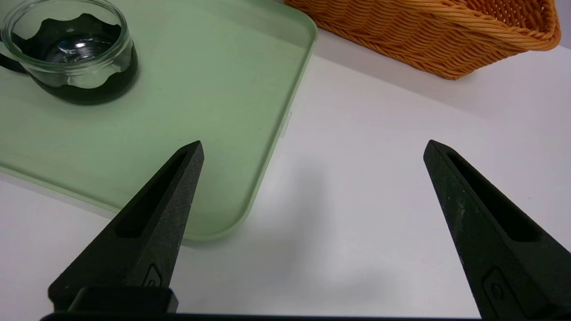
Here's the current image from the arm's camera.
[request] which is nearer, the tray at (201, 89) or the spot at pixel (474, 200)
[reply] the spot at pixel (474, 200)
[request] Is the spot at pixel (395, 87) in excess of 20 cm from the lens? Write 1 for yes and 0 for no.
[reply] 1
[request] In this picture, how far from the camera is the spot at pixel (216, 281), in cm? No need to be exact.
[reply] 19 cm
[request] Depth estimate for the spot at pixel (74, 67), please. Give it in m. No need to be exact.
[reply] 0.19 m
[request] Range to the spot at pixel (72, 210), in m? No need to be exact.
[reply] 0.20 m
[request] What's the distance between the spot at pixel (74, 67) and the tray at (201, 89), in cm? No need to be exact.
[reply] 10 cm
